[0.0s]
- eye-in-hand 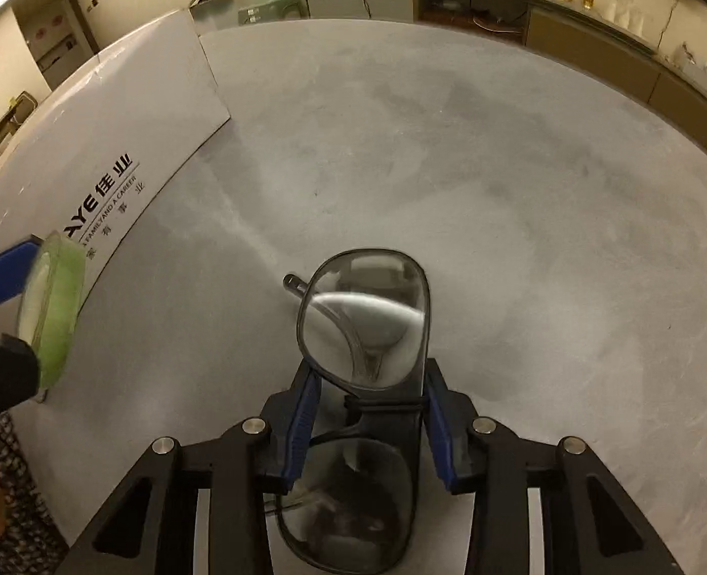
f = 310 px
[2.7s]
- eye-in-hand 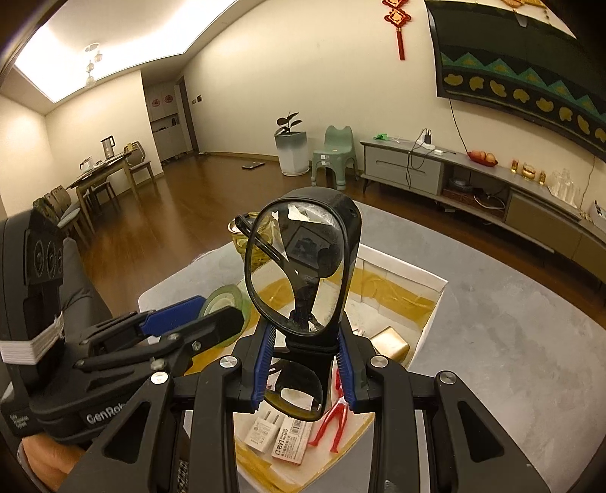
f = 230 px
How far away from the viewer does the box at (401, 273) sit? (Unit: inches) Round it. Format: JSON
{"value_in": 12}
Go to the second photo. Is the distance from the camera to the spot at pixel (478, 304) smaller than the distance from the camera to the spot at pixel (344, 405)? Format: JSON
{"value": false}
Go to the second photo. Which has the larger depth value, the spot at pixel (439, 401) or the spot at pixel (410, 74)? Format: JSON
{"value": "spot at pixel (410, 74)"}
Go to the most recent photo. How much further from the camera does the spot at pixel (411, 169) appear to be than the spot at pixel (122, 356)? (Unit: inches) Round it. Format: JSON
{"value_in": 51}
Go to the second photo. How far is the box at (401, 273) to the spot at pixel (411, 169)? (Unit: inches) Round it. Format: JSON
{"value_in": 54}
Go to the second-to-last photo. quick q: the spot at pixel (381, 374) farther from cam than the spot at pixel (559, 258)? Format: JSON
{"value": false}
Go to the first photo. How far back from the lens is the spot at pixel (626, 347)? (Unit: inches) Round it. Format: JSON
{"value_in": 5}
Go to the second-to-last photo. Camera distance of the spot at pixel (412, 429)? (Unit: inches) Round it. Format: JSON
{"value_in": 4}
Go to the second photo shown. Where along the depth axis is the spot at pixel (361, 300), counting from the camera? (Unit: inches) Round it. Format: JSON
{"value_in": 16}
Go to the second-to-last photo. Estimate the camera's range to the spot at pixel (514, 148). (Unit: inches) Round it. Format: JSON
{"value_in": 7}
